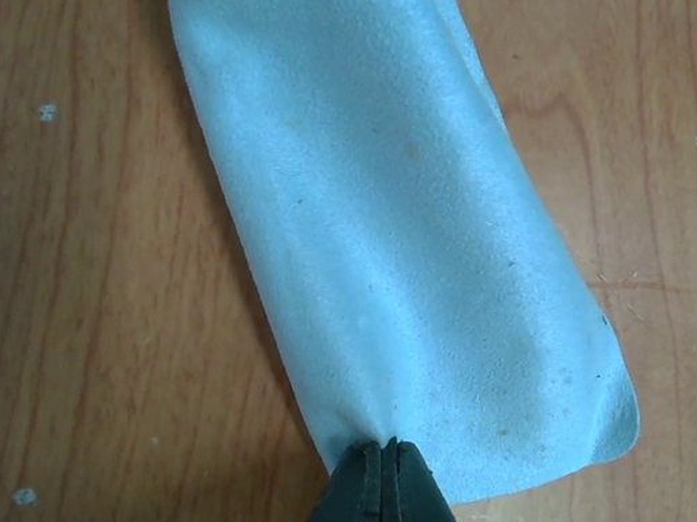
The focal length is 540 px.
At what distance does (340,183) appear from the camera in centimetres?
9.3

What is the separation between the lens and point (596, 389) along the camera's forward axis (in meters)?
0.097

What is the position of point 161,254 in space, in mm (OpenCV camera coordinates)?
(-32, -1, 94)

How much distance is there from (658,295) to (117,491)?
0.111 meters

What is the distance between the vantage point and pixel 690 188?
11.1 cm

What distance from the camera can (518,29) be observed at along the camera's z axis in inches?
4.22

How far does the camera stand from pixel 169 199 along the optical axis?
95 millimetres

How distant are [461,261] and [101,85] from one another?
6.9 cm

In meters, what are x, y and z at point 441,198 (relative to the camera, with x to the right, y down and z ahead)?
(0.016, -0.011, 0.092)

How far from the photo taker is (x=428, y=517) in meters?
0.065

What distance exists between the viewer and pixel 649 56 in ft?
0.366

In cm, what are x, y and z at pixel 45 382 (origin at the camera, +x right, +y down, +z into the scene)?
(-5.1, 2.0, 9.0)

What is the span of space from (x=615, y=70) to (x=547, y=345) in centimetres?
6.1

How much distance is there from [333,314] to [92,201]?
4.6 centimetres

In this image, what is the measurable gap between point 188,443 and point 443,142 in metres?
0.068

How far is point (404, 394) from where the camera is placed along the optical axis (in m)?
0.094

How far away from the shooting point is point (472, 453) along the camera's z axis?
9.6cm

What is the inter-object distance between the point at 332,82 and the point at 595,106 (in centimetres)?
5.7
